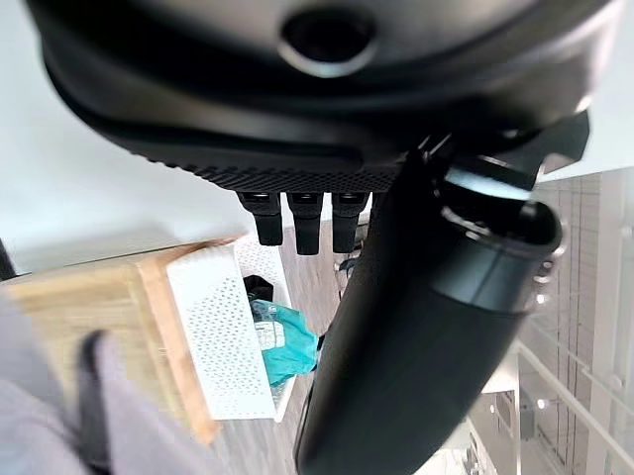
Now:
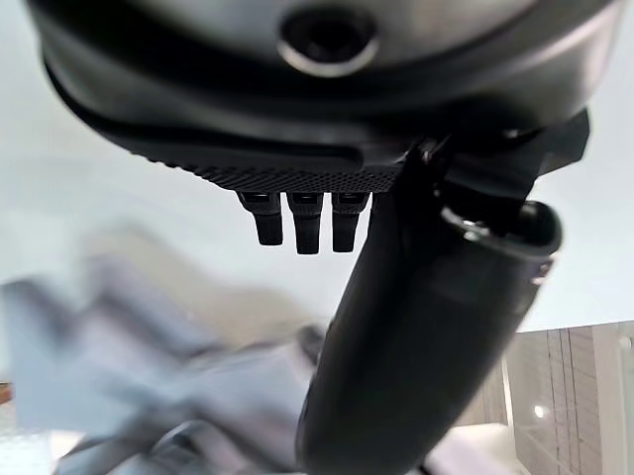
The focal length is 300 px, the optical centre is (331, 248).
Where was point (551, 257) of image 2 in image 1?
on the gripper
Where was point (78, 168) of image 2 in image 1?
hidden
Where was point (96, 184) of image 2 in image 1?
hidden
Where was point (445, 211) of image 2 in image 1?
on the gripper
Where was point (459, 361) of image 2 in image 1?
on the gripper
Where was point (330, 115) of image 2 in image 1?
on the gripper
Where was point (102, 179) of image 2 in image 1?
hidden
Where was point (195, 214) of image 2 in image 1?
hidden
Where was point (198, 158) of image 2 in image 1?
on the gripper
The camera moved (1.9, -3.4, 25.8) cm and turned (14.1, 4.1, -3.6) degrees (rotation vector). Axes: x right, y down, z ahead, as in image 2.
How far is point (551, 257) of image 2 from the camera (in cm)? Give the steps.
Same point in image 1: it moves with the camera, so can't triangulate
Estimated depth ~ 6.1 cm
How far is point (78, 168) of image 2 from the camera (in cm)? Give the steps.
Same point in image 1: hidden, so can't triangulate
Estimated depth ~ 29.5 cm
